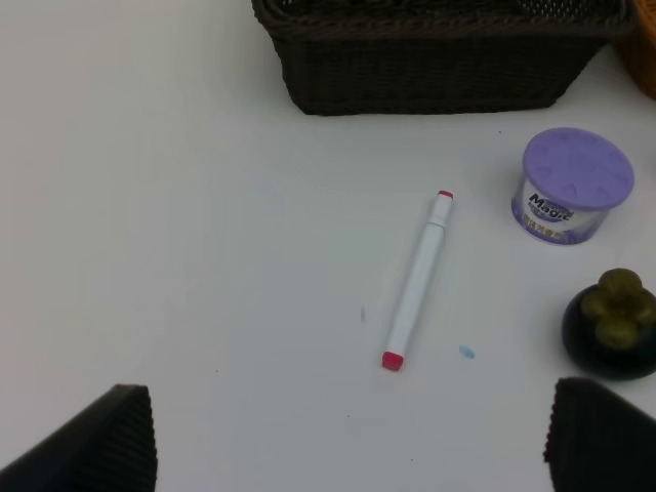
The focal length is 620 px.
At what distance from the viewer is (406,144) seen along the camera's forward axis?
669 millimetres

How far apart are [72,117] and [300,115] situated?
242 millimetres

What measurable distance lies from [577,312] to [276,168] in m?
0.318

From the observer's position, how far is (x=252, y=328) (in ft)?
1.729

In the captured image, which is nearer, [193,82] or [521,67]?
[521,67]

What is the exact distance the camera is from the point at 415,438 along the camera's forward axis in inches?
18.80

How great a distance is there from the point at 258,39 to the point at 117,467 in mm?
724

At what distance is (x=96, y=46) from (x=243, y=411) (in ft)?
1.612

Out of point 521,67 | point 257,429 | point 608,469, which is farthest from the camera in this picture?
point 521,67

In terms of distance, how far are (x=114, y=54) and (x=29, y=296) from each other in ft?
1.092

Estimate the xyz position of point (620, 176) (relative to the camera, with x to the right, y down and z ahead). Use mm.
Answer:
(246, -63, 539)

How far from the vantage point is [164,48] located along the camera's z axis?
744mm

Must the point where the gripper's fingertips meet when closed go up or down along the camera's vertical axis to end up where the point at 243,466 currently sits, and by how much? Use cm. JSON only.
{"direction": "down", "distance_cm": 12.9}

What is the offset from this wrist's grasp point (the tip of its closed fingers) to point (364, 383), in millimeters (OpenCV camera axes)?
(21, 78, 378)

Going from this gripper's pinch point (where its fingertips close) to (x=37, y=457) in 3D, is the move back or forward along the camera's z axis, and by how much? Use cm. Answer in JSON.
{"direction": "back", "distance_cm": 3.2}

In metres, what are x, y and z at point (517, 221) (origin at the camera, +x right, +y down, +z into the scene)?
(0.180, -0.028, 0.611)

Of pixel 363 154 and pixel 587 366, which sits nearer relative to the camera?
pixel 587 366

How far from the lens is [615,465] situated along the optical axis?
98 mm

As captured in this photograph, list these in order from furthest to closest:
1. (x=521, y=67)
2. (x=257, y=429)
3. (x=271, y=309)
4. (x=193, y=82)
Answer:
1. (x=193, y=82)
2. (x=521, y=67)
3. (x=271, y=309)
4. (x=257, y=429)

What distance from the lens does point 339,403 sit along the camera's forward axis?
1.611 feet

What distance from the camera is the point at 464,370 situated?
513mm

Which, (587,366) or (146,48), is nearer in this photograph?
(587,366)

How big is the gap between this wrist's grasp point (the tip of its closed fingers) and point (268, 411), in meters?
0.377

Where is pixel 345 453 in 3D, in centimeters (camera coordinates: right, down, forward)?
(0.9, 15.2, 46.8)

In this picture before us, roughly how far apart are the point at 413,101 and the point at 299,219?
18.2cm

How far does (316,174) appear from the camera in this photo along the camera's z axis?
635 millimetres

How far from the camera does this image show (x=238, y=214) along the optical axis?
1.965 feet
